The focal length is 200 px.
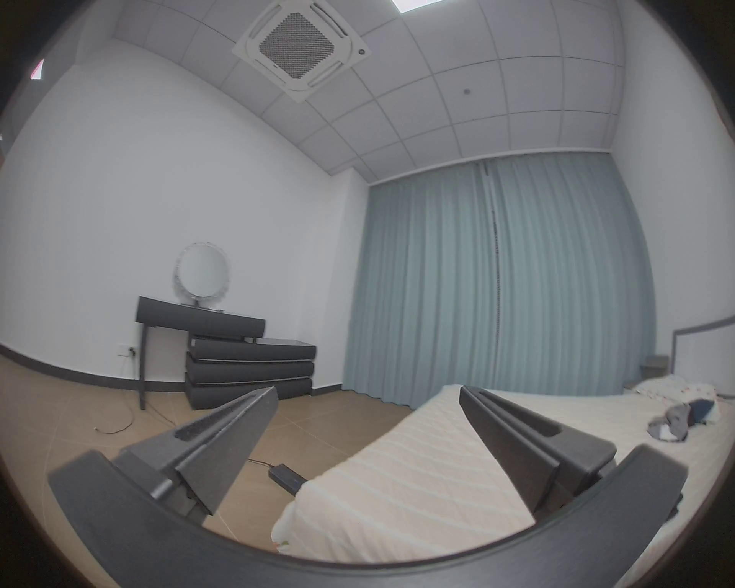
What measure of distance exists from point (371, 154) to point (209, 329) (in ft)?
8.327

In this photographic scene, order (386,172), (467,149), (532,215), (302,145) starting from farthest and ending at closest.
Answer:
(386,172) > (302,145) > (467,149) > (532,215)

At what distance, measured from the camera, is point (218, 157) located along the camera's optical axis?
4.544 feet

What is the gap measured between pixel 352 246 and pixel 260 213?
3.796 feet

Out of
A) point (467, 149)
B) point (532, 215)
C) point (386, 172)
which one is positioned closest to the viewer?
point (532, 215)

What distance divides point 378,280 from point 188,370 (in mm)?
2046

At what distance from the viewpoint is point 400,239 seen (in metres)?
2.316

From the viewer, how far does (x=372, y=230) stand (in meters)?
2.578

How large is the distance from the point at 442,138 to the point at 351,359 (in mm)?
2769

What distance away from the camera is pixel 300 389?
1.827m

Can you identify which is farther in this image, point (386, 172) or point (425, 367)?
point (386, 172)

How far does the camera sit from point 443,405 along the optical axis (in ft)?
3.163

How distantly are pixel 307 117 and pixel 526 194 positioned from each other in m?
2.445

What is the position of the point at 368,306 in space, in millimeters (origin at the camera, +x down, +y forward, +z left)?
(149, 2360, -28)

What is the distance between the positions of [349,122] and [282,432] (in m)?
2.854

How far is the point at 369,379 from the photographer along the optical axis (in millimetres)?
2151

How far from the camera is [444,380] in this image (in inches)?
67.35

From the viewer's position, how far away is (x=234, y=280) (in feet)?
5.427

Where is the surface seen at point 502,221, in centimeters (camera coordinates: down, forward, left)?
(-72.4, 168.3, -137.2)

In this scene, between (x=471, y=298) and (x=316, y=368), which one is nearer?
(x=471, y=298)

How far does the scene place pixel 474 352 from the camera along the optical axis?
1623 mm

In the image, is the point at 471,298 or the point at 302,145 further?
the point at 302,145

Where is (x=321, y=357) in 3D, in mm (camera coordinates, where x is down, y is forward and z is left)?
(698, 2088, 489)
